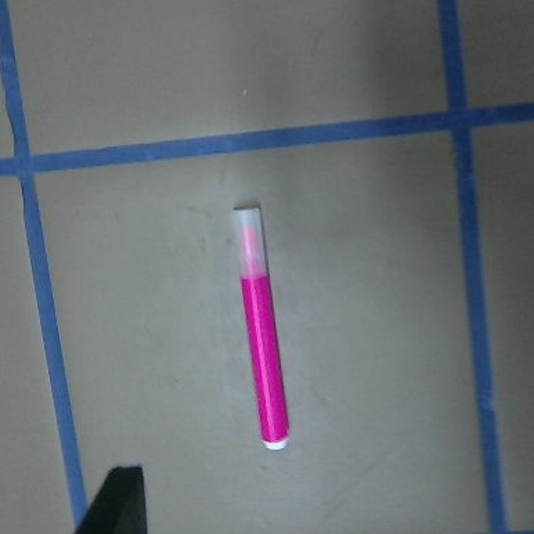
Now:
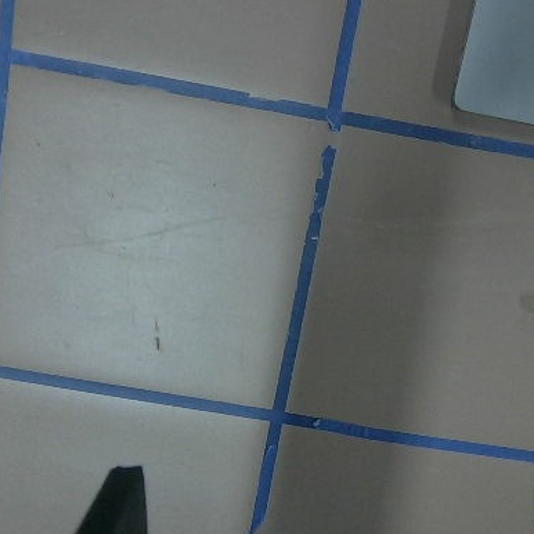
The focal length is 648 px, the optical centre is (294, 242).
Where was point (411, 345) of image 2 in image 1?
out of view
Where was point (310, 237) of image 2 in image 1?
out of view
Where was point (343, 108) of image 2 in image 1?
out of view
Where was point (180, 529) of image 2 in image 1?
out of view
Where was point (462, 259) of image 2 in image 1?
out of view
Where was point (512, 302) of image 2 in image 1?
out of view
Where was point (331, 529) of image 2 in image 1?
out of view
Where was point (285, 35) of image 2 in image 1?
out of view
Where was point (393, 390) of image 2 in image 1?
out of view
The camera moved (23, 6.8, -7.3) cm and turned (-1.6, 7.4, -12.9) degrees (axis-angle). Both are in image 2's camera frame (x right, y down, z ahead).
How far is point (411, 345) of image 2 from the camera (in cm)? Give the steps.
Same point in image 1: out of view, so can't triangulate
Depth by eye ≈ 49.9 cm
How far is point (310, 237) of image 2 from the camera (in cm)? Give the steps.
Same point in image 1: out of view, so can't triangulate
Depth by eye ≈ 47.6 cm
